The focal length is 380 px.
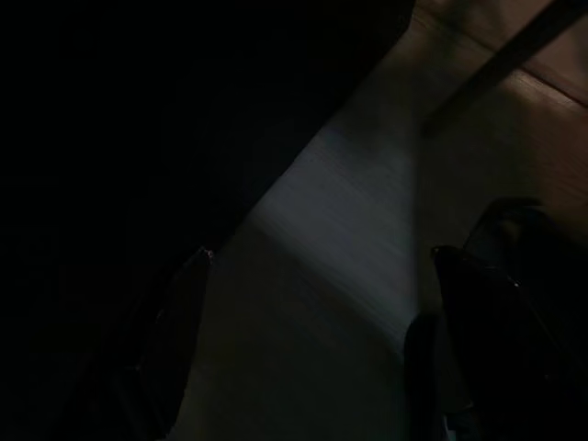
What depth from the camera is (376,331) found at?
51.1cm

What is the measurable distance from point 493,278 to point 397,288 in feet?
1.488

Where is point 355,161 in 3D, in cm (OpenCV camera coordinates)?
(8.7, -8.8, 56.5)

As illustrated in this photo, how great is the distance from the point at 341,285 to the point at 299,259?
0.069 m

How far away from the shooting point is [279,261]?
0.541 metres

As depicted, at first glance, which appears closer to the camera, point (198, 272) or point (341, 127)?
point (198, 272)

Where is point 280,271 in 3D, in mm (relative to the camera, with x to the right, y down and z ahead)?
(-23, 74, 538)

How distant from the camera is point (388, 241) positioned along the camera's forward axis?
53.8 centimetres

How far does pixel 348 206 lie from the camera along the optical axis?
1.813ft

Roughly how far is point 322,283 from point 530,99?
1.390 feet

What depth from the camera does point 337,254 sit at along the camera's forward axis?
53.9 cm

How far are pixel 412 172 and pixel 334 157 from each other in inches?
4.59

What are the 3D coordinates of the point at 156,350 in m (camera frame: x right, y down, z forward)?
(-0.028, 0.026, 0.074)

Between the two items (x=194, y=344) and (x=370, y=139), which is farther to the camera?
(x=370, y=139)

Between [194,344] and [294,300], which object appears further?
[294,300]

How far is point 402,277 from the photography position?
523 mm

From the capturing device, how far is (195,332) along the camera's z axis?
10.0cm

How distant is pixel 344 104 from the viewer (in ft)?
1.872

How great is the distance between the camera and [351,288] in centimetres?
52.6

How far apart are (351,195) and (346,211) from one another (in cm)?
2.6
